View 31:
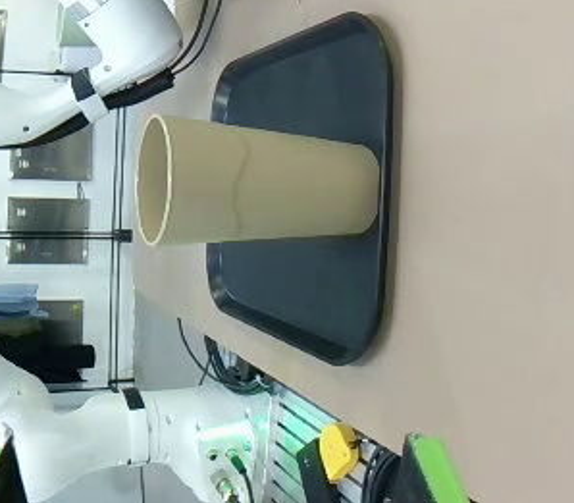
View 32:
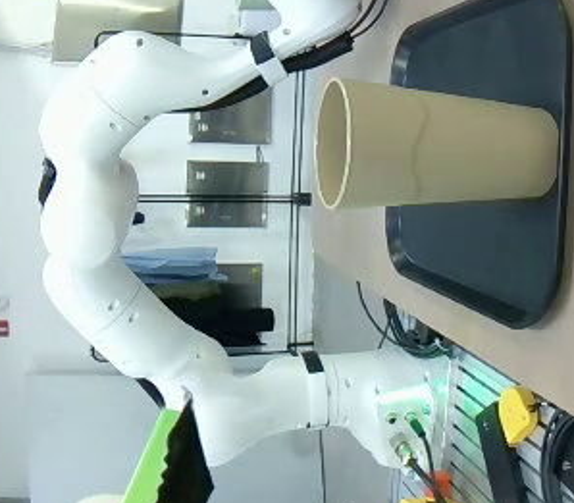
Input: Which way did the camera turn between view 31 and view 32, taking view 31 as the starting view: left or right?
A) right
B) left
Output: B
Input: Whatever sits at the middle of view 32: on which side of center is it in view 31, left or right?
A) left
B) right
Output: A
